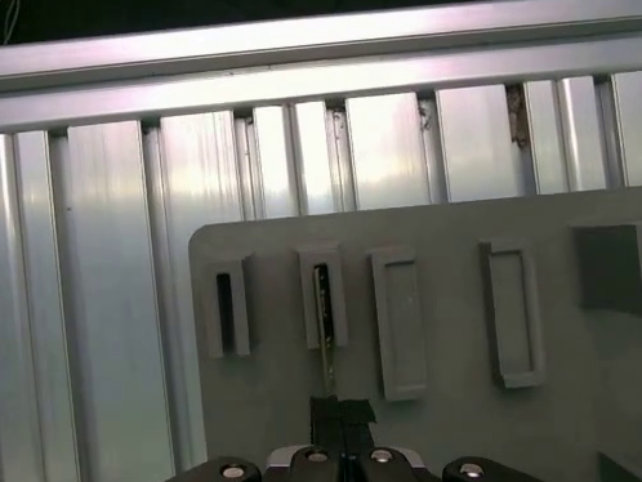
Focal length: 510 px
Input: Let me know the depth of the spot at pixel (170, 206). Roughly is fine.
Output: The depth is 216 millimeters.
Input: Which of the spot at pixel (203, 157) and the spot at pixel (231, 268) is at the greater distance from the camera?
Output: The spot at pixel (203, 157) is further away.
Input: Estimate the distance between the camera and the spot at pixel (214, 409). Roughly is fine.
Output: Looks like 210 millimeters.
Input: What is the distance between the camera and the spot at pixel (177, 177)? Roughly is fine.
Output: That's 216 millimeters.
